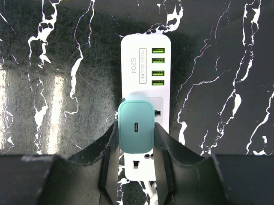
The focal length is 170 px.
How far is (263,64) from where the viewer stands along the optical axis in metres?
0.195

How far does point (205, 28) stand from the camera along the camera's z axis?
18.6cm

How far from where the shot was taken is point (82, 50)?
0.188 meters

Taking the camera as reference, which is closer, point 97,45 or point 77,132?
point 97,45

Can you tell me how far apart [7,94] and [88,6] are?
14.0cm

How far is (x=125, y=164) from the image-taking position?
7.36 inches

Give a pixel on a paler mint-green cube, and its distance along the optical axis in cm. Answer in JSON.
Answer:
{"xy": [135, 126], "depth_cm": 12.9}

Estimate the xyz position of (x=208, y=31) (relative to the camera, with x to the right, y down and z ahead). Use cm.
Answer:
(7.8, -8.2, 18.6)

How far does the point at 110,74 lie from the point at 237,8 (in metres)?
0.158

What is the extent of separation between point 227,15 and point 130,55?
0.120 metres

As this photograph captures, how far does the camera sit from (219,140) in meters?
0.215

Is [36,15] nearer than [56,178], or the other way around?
[56,178]

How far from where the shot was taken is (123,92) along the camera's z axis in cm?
16.9

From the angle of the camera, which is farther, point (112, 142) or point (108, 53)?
point (108, 53)

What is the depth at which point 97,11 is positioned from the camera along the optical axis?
0.180m

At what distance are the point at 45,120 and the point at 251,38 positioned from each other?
26.2cm

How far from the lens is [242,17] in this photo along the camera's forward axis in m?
0.184

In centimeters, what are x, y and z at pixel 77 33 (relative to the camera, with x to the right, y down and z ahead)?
(-6.8, -7.9, 18.4)
